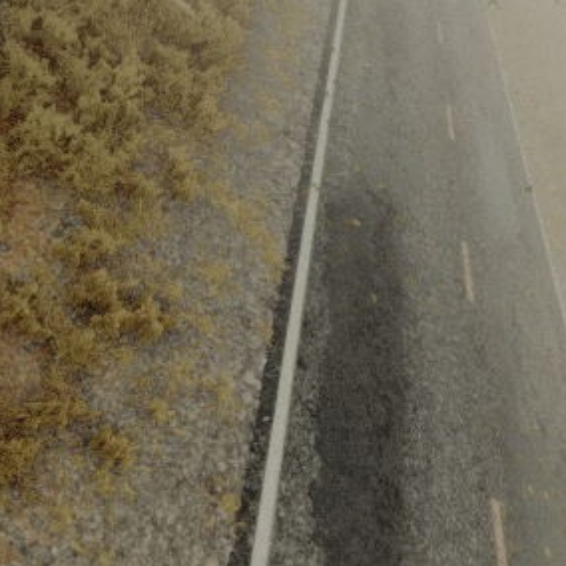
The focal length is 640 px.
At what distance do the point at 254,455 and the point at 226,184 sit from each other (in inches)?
137

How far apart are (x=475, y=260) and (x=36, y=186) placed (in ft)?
27.9

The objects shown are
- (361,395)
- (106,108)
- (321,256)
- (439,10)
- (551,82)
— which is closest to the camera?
(106,108)

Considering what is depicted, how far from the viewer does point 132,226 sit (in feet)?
22.9

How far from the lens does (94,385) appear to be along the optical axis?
6.19 m

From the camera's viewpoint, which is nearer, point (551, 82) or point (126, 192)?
point (126, 192)

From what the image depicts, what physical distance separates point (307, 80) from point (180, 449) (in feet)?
25.5

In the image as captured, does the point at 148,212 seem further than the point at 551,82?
No

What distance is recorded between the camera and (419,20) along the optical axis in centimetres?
1769

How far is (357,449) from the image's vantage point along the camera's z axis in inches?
310

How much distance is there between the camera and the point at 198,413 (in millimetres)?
6850

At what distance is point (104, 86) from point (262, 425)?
14.1 ft

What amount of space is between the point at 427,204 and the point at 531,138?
407 inches

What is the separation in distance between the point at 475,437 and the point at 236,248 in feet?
14.5

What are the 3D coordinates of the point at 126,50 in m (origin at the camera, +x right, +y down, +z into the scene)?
(-2.16, -3.23, 8.42)

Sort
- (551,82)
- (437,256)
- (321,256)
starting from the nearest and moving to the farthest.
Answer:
1. (321,256)
2. (437,256)
3. (551,82)

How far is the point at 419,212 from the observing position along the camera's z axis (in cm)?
1179

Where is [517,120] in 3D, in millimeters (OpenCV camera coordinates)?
(7638, -5361, 20199)

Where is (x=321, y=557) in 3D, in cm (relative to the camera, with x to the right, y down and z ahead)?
(39, 266, 686)

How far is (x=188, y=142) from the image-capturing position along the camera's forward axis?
8676 mm

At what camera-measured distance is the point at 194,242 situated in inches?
311

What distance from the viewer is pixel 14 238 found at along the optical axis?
630 cm

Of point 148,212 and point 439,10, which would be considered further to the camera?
point 439,10
